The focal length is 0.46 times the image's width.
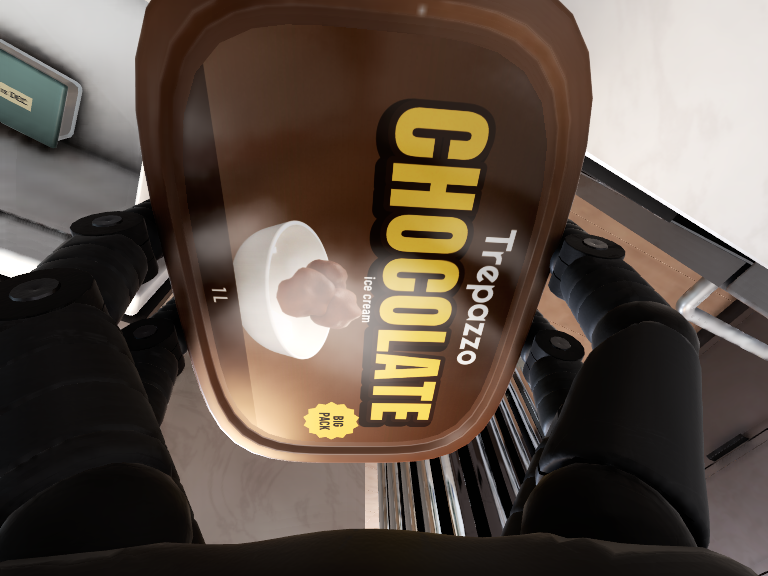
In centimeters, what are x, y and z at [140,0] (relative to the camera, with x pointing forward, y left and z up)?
(58.1, 38.3, 45.2)

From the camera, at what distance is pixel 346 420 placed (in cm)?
15.0

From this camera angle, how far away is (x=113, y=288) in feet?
0.26

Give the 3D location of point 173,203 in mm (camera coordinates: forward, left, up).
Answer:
(100, 57, 23)

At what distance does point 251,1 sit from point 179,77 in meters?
0.02

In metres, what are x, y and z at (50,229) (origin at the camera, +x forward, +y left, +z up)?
(0.509, 0.460, 0.081)

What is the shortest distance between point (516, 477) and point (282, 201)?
44.6cm

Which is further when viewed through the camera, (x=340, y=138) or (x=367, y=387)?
(x=367, y=387)

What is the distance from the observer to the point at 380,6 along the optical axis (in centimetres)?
8.0

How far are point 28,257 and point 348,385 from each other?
1.765ft

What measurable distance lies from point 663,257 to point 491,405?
59.29 inches

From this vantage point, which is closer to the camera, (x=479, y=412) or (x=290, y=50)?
(x=290, y=50)

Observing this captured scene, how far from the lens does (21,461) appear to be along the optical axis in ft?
0.14

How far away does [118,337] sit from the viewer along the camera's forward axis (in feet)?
0.22

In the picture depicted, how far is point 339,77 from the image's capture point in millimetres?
87

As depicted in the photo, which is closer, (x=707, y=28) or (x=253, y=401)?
(x=253, y=401)

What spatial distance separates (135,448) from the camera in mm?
46

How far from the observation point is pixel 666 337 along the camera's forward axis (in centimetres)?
6.8

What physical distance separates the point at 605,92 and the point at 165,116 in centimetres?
20.8

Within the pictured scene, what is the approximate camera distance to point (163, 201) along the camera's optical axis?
9.9 centimetres

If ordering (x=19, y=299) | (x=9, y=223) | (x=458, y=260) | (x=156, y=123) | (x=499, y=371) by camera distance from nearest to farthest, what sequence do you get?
1. (x=19, y=299)
2. (x=156, y=123)
3. (x=458, y=260)
4. (x=499, y=371)
5. (x=9, y=223)

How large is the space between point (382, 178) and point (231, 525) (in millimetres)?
1213

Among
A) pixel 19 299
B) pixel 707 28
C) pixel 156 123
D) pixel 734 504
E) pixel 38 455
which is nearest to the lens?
pixel 38 455
